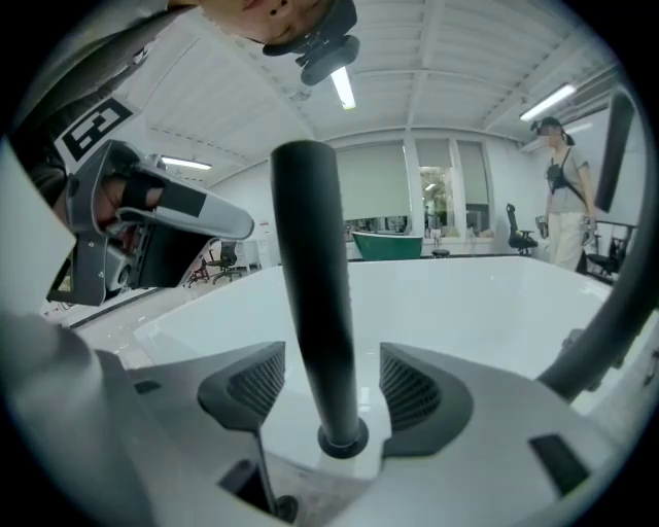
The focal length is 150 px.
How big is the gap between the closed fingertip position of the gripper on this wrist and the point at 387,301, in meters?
0.640

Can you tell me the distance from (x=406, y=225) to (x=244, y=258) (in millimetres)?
3817

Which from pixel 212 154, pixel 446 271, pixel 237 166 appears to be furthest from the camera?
pixel 237 166

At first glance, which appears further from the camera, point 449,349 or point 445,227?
point 445,227

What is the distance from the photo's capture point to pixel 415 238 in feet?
7.533

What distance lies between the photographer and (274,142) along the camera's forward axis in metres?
2.830

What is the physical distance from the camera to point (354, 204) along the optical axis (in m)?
3.202

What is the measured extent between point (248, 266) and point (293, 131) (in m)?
3.197

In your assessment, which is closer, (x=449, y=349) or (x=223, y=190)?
(x=449, y=349)

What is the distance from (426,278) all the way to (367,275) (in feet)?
0.871

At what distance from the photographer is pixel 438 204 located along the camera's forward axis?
2.758 metres

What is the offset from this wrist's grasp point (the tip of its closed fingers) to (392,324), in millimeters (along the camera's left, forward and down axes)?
(-301, 583, 235)

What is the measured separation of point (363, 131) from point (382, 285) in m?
3.281

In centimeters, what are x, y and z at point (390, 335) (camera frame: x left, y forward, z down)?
(-29.2, 70.1, 34.7)

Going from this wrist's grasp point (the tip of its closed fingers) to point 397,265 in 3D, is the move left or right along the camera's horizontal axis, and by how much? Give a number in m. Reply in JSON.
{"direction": "right", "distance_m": 0.296}

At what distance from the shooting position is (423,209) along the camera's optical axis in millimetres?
2792

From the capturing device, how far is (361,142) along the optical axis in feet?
8.916

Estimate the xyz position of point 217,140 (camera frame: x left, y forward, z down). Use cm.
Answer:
(222.2, 213.2, -243.2)

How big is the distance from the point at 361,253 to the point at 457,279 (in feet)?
7.394

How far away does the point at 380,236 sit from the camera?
2.375 meters

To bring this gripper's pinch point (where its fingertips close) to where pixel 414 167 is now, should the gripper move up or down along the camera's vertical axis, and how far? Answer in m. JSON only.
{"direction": "up", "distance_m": 2.024}

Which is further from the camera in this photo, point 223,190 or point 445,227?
point 223,190

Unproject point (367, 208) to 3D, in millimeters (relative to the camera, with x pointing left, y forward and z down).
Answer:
(-761, 3170, -1209)

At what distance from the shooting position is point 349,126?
2472 mm

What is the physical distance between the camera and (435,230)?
283.8 cm

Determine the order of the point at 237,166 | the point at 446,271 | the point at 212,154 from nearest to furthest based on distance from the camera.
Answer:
the point at 446,271 < the point at 212,154 < the point at 237,166

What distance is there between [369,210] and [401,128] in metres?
1.908
